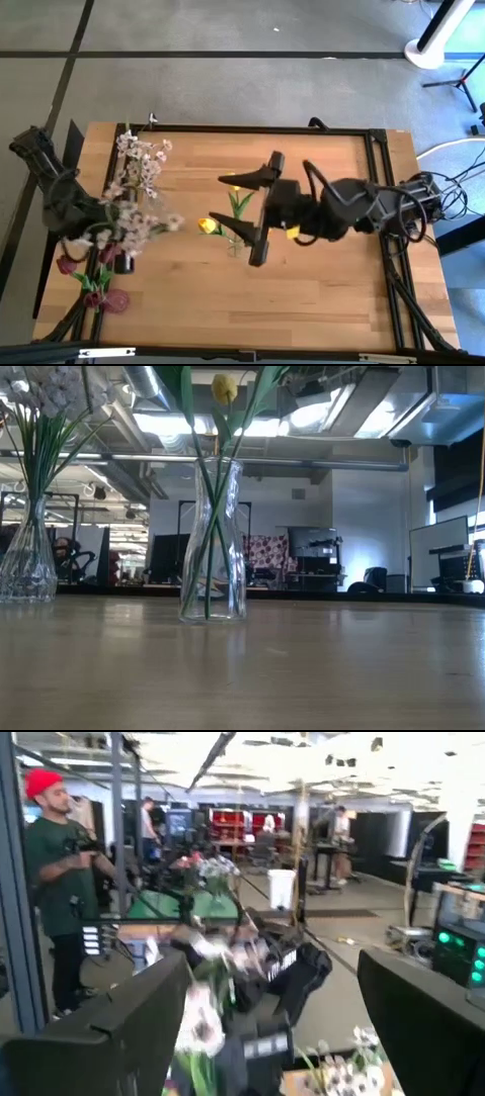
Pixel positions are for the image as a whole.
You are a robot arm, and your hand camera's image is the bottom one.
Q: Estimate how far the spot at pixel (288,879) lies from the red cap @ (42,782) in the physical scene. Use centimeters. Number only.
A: 355.1
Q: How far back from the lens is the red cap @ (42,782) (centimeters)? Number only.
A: 165.0
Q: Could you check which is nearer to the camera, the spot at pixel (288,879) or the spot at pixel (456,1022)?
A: spot at pixel (456,1022)
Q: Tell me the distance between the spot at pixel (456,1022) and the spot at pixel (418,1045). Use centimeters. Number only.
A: 1.5
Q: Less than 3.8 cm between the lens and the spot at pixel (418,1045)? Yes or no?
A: no
